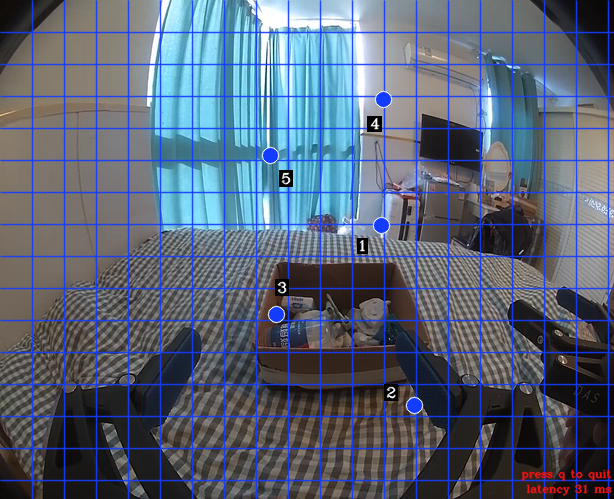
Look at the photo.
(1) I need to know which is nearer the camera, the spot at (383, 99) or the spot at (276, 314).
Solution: The spot at (276, 314).
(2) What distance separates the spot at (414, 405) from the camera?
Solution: 262 millimeters.
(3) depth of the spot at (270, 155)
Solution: 2134 millimeters.
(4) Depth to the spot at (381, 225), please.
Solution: 2090 millimeters.
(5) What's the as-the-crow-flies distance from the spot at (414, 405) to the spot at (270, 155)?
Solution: 2295 millimeters.
